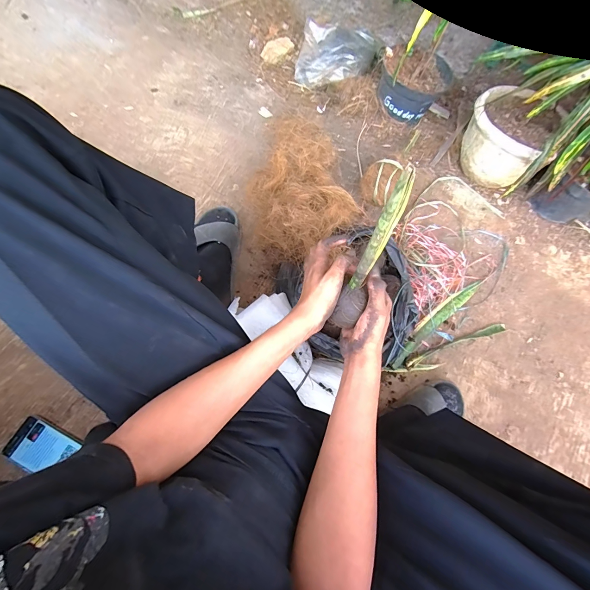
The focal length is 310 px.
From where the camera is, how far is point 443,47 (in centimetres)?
96.6

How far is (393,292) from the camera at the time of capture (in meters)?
0.569

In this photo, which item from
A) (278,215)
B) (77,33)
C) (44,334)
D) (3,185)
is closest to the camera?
(3,185)

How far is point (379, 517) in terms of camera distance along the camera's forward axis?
0.317 m

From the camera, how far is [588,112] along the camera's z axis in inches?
22.08

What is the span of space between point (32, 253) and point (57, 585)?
219mm

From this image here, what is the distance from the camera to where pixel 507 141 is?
2.188 feet

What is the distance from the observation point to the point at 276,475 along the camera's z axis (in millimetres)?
334

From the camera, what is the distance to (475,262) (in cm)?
73.6

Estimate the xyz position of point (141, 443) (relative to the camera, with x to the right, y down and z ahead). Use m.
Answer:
(-0.148, 0.143, 0.294)

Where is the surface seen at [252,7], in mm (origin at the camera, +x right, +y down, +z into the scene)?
(-135, -907, 962)

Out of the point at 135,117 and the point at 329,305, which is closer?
the point at 329,305

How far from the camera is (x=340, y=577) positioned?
0.908 ft

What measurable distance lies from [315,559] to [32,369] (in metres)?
0.602

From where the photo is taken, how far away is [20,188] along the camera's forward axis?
21.3 centimetres

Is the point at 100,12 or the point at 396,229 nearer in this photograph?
the point at 396,229

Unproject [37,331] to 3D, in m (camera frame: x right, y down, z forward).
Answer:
(-0.214, 0.031, 0.253)

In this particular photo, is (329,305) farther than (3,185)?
Yes

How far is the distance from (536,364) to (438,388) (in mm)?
268

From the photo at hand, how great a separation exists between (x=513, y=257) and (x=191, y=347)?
79.5 cm

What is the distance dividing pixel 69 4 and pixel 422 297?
4.561ft

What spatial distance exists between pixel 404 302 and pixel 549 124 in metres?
0.603

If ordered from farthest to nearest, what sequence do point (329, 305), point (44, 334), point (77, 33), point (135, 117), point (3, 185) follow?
1. point (77, 33)
2. point (135, 117)
3. point (329, 305)
4. point (44, 334)
5. point (3, 185)
